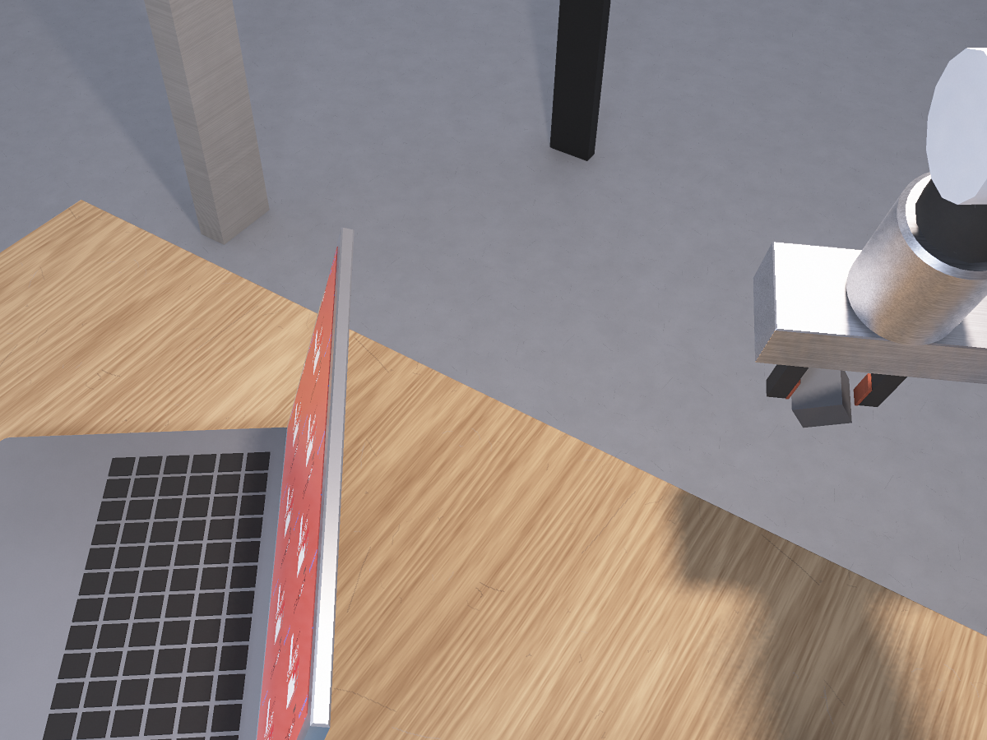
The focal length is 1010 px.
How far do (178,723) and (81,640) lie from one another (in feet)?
0.285

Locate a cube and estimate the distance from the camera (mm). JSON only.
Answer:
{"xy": [822, 398], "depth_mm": 656}

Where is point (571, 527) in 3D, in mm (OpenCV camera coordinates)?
(54, 109, 700)

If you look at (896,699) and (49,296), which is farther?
(49,296)

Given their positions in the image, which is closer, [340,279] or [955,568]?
[340,279]

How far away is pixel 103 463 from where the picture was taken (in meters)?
0.716

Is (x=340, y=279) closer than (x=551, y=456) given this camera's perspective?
Yes

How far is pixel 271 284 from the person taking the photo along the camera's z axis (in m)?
2.225

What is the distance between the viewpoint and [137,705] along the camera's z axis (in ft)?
1.947

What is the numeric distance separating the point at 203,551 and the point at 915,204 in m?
0.478

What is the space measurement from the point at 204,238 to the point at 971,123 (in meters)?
2.112

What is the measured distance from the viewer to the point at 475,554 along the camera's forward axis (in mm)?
684

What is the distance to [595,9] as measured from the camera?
7.471ft

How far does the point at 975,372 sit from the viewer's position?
1.853ft

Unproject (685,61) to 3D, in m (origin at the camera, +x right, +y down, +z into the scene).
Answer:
(0.555, -0.892, 2.917)

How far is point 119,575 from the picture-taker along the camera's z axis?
0.653 metres

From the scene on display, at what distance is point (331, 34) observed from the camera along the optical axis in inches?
117.54

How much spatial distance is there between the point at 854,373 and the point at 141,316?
1.608 metres
